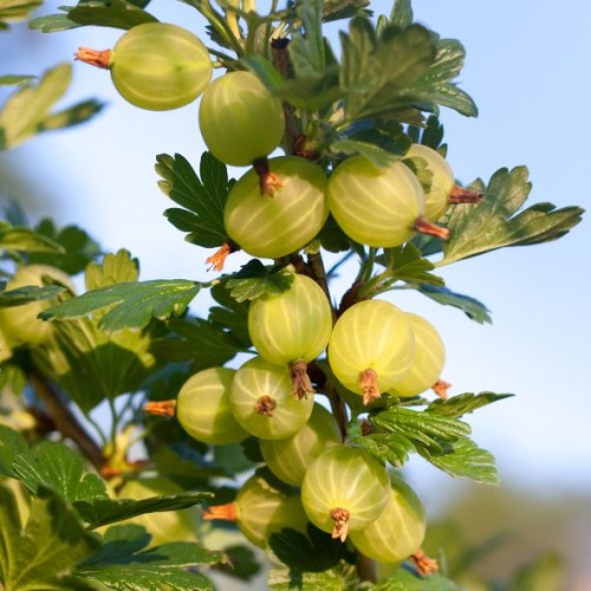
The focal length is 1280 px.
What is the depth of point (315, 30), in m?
0.23
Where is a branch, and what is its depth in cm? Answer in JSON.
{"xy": [66, 420], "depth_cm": 33.2}
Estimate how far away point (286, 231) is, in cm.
23.4
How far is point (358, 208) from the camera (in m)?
0.23
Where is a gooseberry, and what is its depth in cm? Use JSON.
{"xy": [155, 65], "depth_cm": 23.7}
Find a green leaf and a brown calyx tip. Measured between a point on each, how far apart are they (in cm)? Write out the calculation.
Green leaf: pixel (129, 303), depth ≈ 24.7 cm
Brown calyx tip: pixel (300, 380), depth ≈ 23.4 cm
Offset in the image plane ≈ 3.6 cm
Depth offset = 24.7 − 23.4 = 1.3 cm
Distance = √(offset in the image plane² + depth offset²) = √(3.6² + 1.3²) = 3.8 cm
